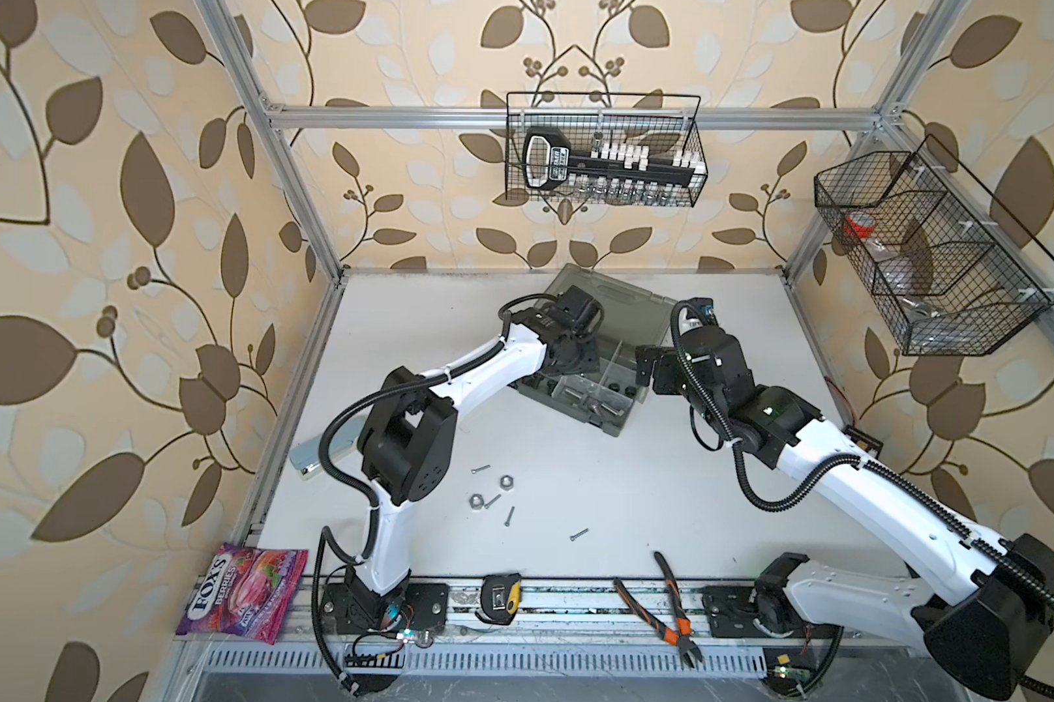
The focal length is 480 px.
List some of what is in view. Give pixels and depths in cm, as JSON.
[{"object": "yellow black tape measure", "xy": [504, 590], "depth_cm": 74.4}, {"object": "pile of silver nuts", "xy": [506, 482], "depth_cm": 88.6}]
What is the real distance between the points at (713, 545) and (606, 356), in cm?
39.0
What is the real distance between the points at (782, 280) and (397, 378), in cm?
106.6
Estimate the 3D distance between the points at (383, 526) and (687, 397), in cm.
41.7
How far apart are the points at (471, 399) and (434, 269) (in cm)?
77.4
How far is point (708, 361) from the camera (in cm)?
56.5
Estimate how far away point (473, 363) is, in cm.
56.7
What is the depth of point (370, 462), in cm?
54.2
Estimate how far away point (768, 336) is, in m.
1.104
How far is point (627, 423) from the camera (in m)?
0.938
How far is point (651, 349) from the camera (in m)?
0.699
